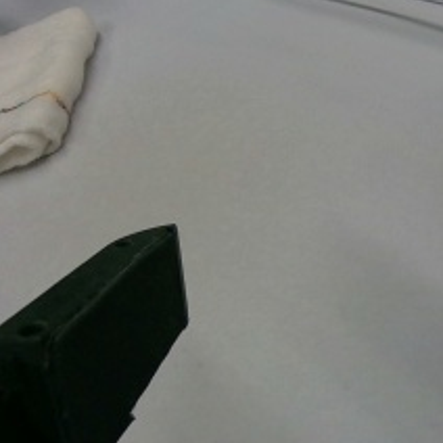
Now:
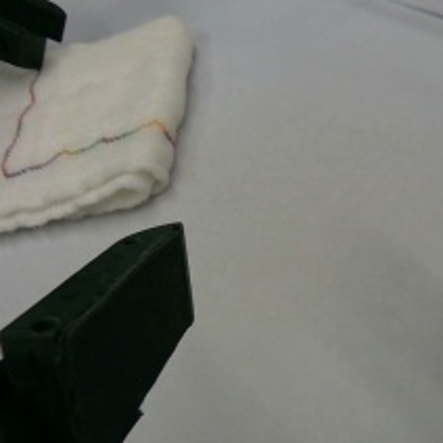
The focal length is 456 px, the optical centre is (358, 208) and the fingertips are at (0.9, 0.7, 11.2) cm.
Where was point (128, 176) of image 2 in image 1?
[19, 135]
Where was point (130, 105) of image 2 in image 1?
[29, 81]
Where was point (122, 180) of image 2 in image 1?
[14, 139]
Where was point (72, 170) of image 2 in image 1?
out of view
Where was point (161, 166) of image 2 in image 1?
[52, 127]
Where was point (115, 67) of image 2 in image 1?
[21, 52]
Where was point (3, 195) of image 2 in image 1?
out of view
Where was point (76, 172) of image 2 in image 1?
out of view
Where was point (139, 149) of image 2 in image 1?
[31, 114]
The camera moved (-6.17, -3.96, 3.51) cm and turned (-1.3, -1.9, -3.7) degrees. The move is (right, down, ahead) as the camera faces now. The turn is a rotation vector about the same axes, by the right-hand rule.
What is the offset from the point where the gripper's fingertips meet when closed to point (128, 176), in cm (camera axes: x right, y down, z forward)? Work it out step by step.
In image 1: (19, 135)
Lens distortion: small
Corrected for the turn = (19, 135) rotated by (1.3, 1.9, 3.7) degrees = (46, 105)
Parallax in x = 46 - 128 = -82 px
Pixels from centre = 46 - 358 = -312 px
Depth = (focal length × move right - pixels from centre × move ahead) / parallax = (456 × (-6.17) - (-312) × 3.51) / (-82) = (-2813.52 - (-1095.12)) / (-82) = -1718.4 / (-82) = 21.0 cm
Right of the camera = (x - centre x) × depth / focal length = (128 - 358) × 21.0 / 456 = -10.6 cm
Down from the camera = (y - centre y) × depth / focal length = (176 - 208) × 21.0 / 456 = -1.5 cm
Offset = (right, down, depth) - fingertips = (-10.6, -1.5, 21.0) - (0.9, 0.7, 11.2) = (-11.5, -2.2, 9.8) cm
If I closed now, would that point be between the fingertips? no
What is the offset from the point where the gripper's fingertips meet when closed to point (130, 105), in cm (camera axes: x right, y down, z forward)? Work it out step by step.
In image 1: (29, 81)
Lens distortion: small
Corrected for the turn = (29, 81) rotated by (1.3, 1.9, 3.7) degrees = (58, 53)
Parallax in x = 58 - 130 = -72 px
Pixels from centre = 58 - 358 = -300 px
Depth = (focal length × move right - pixels from centre × move ahead) / parallax = (456 × (-6.17) - (-300) × 3.51) / (-72) = (-2813.52 - (-1053)) / (-72) = -1760.52 / (-72) = 24.5 cm
Right of the camera = (x - centre x) × depth / focal length = (130 - 358) × 24.5 / 456 = -12.2 cm
Down from the camera = (y - centre y) × depth / focal length = (105 - 208) × 24.5 / 456 = -5.5 cm
Offset = (right, down, depth) - fingertips = (-12.2, -5.5, 24.5) - (0.9, 0.7, 11.2) = (-13.1, -6.2, 13.3) cm
If I closed now, would that point be between the fingertips? no
